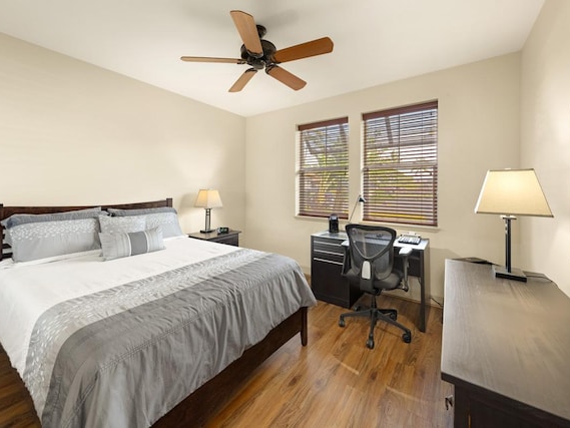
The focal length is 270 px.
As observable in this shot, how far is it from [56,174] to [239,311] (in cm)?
238

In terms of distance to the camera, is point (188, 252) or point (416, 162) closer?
point (188, 252)

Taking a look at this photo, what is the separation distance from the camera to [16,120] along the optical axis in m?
2.30

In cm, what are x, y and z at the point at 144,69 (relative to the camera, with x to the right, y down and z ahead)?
(-154, -158, 288)

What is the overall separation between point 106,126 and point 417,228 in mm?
3697

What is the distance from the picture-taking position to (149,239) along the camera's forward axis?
8.26ft

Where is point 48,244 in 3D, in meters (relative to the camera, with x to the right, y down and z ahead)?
(-1.96, 0.25, 2.16)

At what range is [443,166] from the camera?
298 cm

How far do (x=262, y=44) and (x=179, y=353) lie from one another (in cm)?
220

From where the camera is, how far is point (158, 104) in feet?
11.0

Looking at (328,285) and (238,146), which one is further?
(238,146)

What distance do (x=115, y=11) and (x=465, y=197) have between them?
358cm

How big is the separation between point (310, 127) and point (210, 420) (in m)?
3.61

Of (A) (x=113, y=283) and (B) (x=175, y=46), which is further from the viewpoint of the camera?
(B) (x=175, y=46)

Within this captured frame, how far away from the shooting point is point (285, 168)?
420 centimetres

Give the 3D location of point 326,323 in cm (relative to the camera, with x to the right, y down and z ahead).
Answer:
(41, 111, 271)

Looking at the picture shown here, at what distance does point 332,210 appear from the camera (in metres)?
3.87

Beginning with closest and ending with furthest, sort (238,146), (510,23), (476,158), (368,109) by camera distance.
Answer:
1. (510,23)
2. (476,158)
3. (368,109)
4. (238,146)

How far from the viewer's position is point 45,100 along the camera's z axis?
2451 millimetres

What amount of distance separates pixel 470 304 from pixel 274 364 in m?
1.43

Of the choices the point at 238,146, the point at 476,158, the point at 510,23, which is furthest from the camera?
the point at 238,146

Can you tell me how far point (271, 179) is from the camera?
4.36 meters

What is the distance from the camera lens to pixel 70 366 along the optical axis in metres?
1.01
